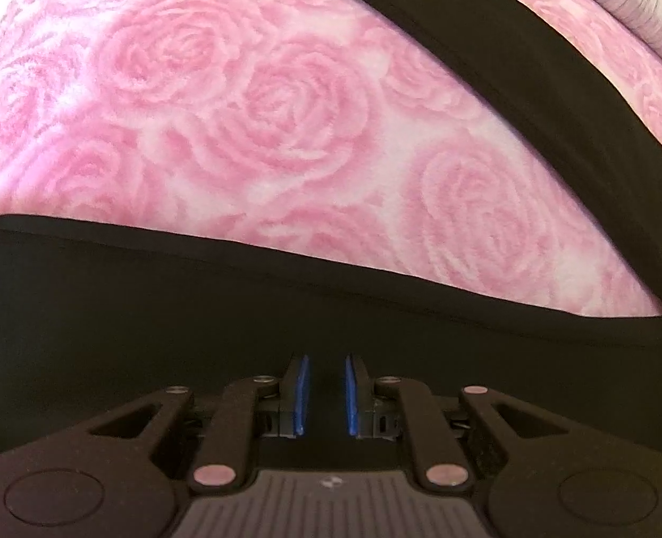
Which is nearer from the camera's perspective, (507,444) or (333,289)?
(507,444)

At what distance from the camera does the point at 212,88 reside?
21.9cm

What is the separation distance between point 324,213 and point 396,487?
0.167 metres

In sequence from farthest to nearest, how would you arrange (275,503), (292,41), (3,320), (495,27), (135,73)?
(495,27) → (292,41) → (135,73) → (3,320) → (275,503)

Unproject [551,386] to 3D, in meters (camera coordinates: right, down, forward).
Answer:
(0.133, 0.071, 0.208)

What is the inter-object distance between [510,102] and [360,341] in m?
0.217

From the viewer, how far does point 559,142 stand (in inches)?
10.58

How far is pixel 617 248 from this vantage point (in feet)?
0.866

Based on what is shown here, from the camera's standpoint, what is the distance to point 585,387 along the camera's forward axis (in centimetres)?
21.2

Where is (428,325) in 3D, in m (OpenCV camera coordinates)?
(0.050, 0.029, 0.199)

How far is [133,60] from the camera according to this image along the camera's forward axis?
21.3 centimetres

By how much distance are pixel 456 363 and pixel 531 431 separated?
12.4 centimetres

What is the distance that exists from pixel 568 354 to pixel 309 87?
0.235m

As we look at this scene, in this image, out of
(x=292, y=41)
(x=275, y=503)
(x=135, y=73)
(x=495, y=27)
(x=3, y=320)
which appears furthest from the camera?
(x=495, y=27)

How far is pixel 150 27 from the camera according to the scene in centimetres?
22.3

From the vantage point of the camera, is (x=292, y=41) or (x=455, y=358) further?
(x=292, y=41)

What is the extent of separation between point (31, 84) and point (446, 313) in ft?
0.984

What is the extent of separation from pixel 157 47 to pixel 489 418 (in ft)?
0.900

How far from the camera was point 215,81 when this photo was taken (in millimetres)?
221

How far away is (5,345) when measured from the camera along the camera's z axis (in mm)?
143

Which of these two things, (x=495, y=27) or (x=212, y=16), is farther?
(x=495, y=27)

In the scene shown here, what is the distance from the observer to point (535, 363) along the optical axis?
208 mm

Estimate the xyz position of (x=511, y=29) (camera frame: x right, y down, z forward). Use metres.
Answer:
(0.168, -0.223, 0.296)
